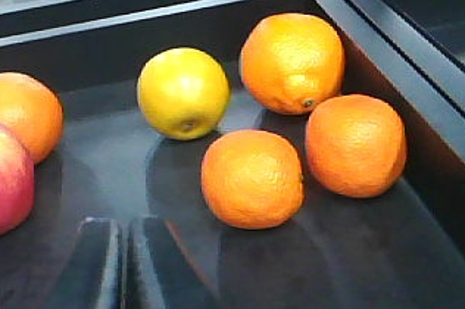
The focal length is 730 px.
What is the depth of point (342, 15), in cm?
70.5
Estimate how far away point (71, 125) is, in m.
0.750
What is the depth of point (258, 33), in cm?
67.7
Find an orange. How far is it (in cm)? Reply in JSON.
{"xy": [250, 168], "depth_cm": 51.5}
